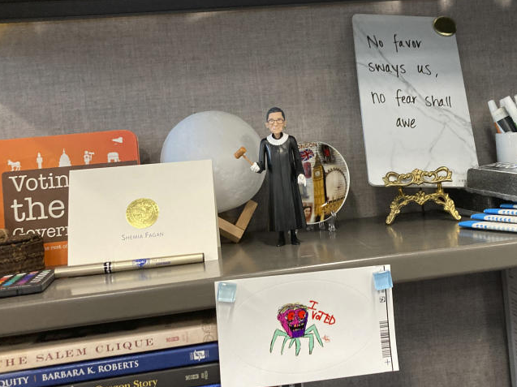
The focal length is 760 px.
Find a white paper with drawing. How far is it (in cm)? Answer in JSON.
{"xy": [305, 328], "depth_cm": 66.7}
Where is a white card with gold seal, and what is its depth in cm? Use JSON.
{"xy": [142, 212], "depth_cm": 71.5}
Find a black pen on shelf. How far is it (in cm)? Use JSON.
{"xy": [127, 264], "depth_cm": 69.2}
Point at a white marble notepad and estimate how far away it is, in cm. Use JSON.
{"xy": [411, 98], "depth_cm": 89.7}
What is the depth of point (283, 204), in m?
0.739
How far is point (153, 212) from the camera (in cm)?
71.6
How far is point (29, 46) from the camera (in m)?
0.848
